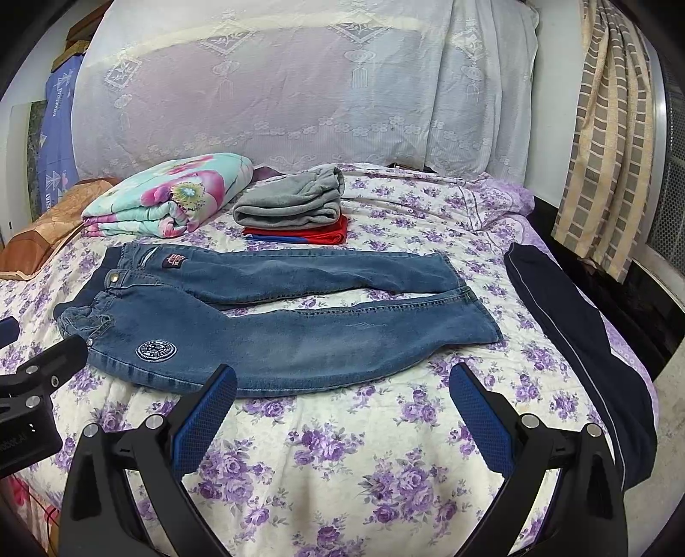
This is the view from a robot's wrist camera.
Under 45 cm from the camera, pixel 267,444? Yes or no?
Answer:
Yes
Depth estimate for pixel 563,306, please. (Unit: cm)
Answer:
40.1
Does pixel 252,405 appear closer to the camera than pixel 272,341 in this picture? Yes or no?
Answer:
Yes
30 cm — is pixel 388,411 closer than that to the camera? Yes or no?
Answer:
Yes
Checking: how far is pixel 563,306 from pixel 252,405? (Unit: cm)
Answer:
57.0
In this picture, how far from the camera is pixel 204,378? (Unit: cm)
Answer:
21.6
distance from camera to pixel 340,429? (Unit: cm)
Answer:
22.1
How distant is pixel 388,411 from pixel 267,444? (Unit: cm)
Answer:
12.1
